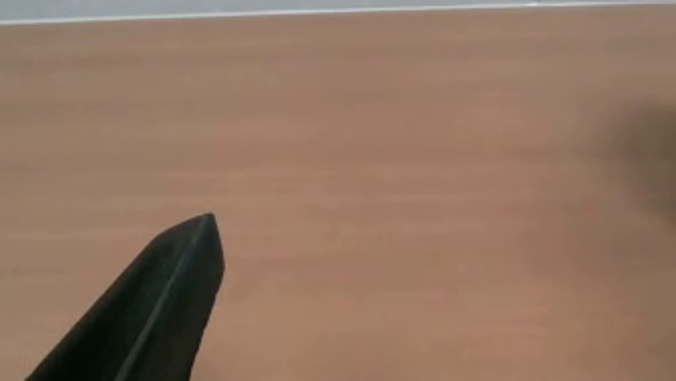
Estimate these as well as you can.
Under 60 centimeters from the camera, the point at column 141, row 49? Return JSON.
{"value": false}
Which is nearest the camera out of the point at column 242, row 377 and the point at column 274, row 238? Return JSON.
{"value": "point at column 242, row 377"}
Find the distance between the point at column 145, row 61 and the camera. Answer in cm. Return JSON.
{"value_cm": 79.0}
